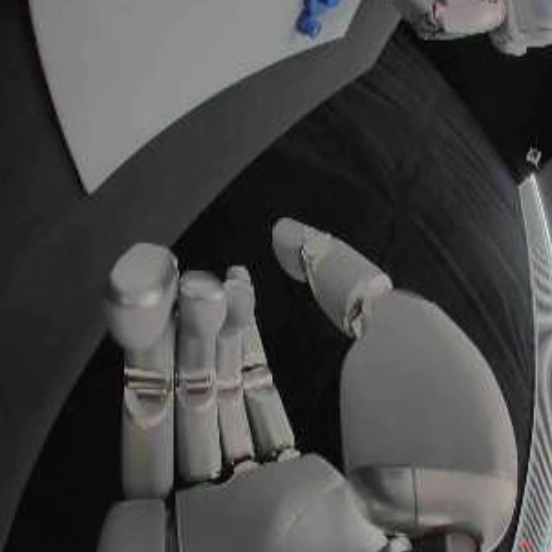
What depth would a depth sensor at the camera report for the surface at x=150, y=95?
0.146 metres
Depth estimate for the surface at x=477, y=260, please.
1.035 metres
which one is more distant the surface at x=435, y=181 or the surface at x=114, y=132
The surface at x=435, y=181
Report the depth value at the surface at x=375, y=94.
1.179 metres
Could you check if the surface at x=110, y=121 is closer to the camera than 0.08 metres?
No
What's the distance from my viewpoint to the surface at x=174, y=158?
0.222 metres
